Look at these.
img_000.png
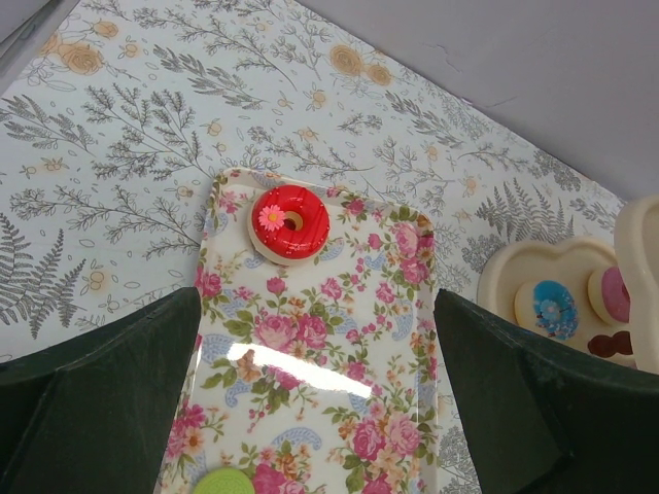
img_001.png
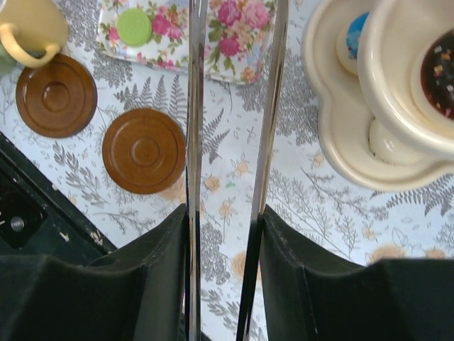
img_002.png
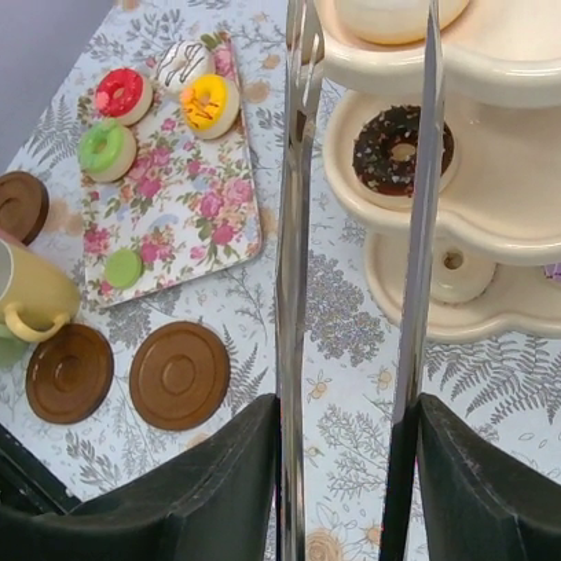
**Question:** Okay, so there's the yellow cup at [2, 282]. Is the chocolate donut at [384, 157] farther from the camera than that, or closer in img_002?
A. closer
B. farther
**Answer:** A

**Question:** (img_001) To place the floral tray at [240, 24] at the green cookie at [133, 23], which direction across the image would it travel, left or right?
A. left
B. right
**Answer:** A

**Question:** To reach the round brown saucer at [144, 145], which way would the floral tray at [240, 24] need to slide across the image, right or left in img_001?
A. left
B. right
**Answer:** A

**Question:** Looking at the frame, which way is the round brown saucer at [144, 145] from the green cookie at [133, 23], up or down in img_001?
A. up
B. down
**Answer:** B

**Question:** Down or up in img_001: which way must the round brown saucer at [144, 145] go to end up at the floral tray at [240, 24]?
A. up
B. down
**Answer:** A

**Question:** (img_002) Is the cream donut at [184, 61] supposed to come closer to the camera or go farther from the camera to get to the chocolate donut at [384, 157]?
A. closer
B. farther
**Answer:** A

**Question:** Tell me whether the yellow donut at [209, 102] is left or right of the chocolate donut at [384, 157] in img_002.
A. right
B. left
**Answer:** B

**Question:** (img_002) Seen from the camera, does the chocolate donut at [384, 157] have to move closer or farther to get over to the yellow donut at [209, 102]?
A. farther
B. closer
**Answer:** A

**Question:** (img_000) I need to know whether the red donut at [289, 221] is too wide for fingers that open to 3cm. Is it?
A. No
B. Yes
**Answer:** B

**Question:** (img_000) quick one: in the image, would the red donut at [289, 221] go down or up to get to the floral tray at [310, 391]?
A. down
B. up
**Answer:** A

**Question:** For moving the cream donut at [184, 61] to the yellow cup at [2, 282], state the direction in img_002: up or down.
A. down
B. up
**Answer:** A

